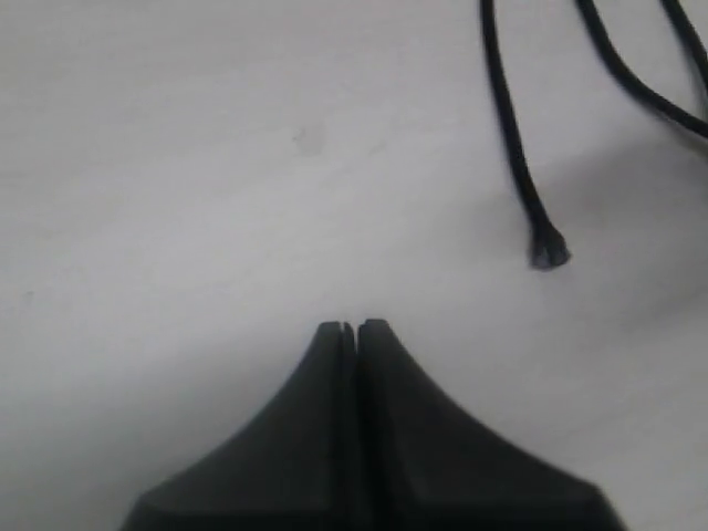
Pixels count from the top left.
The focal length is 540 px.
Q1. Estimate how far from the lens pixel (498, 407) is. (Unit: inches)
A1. Along the camera's viewing axis, pixel (498, 407) is 10.6 in out.

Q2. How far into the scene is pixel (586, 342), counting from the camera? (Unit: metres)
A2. From where the picture was taken, pixel (586, 342) is about 0.283 m away.

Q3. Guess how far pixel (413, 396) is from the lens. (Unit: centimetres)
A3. Pixel (413, 396) has a depth from the camera of 8.3 cm.

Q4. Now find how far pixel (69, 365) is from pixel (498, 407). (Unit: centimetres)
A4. In the real scene, pixel (498, 407) and pixel (69, 365) are separated by 19.7 cm, point to point.

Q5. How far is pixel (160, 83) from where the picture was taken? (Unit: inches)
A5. Seen from the camera, pixel (160, 83) lies at a depth of 10.2 in.

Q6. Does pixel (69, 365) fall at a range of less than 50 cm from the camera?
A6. Yes

